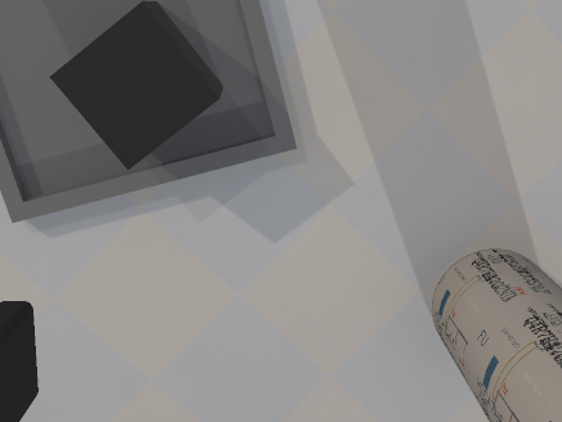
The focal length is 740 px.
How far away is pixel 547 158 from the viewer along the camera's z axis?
0.322 metres

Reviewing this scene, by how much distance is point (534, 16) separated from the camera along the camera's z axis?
1.001ft

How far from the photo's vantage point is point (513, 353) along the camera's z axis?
24.9 centimetres

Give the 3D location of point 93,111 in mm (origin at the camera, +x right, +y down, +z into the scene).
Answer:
(-67, -35, 263)

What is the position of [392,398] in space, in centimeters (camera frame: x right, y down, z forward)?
(5.2, 8.7, 34.9)

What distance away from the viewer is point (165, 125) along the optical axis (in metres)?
0.265

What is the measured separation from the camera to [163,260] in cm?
32.6

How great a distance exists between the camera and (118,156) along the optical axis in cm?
26.7

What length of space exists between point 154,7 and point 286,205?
10.0cm

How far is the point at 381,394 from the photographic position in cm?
34.8

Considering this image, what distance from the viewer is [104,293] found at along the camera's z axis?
329 millimetres

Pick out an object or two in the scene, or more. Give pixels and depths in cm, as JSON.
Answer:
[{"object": "can", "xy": [544, 386], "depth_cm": 22.6}, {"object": "block", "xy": [139, 82], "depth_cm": 26.1}]
